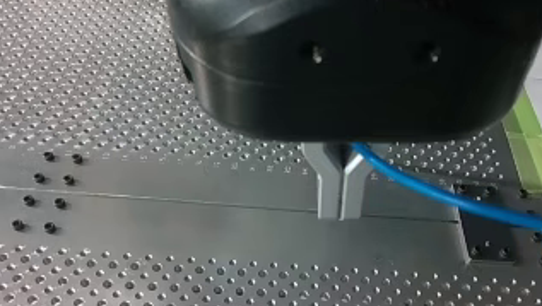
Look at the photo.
**Question:** Which one's further back, the surface at (342, 248) or the surface at (233, 146)?
**Answer:** the surface at (233, 146)

**Question:** Pick the nearer of the surface at (14, 4) and the surface at (70, 153).
**Answer:** the surface at (70, 153)

**Question:** Tell me the distance between the camera and the surface at (262, 305). I need it in metres.
**Answer:** 0.473 m

**Question:** Camera-to-surface at (111, 296) range? I need it in metres.
**Answer:** 0.473 m

**Question:** Is the separation between the surface at (180, 286) and the camera under 0.61 m?
**Answer:** yes

